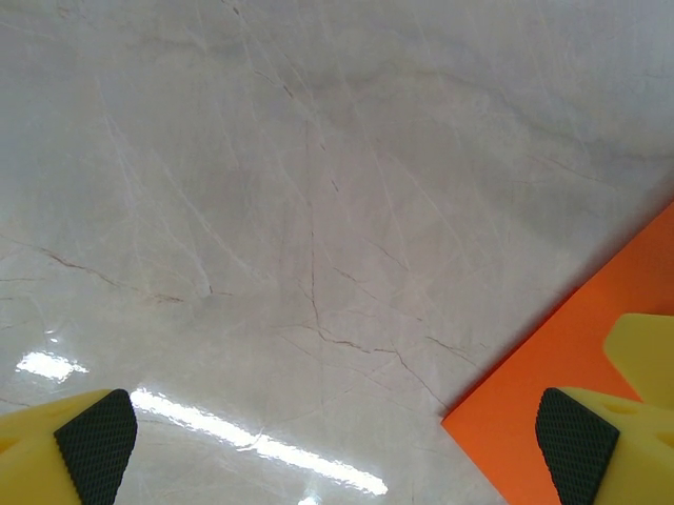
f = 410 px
From where the picture was taken, pixel (35, 321) is about 14.2 cm away.
Looking through the camera, pixel (367, 76) is about 16.1 cm away.
As far as I can tell, pixel (506, 242) is 18.6 cm from the camera.
The estimated distance from pixel (113, 86) to pixel (367, 76) is 9.1 cm.
Measured from the camera, pixel (113, 86) is 13.9 cm away.
Pixel (300, 248) and pixel (506, 242) are 9.4 cm apart.
The camera's distance to pixel (343, 331) is greater than its distance to pixel (19, 122) by 3.8 cm.
Measured point to point, pixel (343, 331) and pixel (35, 321) are 11.3 cm apart.
